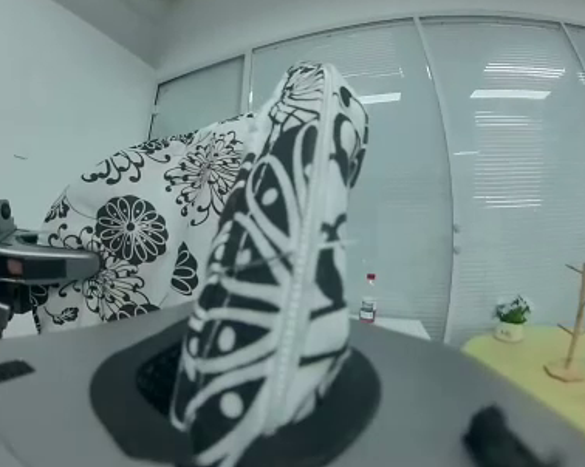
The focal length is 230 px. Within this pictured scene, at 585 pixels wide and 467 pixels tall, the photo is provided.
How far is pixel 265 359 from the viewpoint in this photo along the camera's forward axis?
0.204ft

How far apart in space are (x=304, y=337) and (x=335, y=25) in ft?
4.217

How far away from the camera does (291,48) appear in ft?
3.086

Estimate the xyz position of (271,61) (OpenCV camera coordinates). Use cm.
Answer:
(-7.1, -86.5, 98.0)

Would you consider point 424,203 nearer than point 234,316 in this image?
No

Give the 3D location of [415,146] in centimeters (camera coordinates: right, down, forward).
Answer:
(52.1, -33.5, 90.1)

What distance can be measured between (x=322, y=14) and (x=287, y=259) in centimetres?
133.0

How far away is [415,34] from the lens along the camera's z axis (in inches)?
30.70

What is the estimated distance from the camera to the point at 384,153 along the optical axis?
94.7 centimetres

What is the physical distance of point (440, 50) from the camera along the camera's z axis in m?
0.767

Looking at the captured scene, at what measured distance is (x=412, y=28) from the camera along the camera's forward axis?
77.5 cm

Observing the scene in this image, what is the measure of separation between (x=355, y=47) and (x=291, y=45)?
315mm

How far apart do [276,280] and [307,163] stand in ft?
0.122

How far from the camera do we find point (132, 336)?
0.223 ft

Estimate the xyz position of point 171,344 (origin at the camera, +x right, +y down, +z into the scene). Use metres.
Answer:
(-0.037, 0.037, 0.067)

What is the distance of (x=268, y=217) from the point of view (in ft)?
0.229

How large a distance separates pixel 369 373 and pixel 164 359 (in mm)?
60

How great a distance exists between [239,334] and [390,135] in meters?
1.054

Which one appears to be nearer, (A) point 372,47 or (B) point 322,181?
(B) point 322,181

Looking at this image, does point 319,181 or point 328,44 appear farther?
point 328,44

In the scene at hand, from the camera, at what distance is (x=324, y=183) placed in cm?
7.3
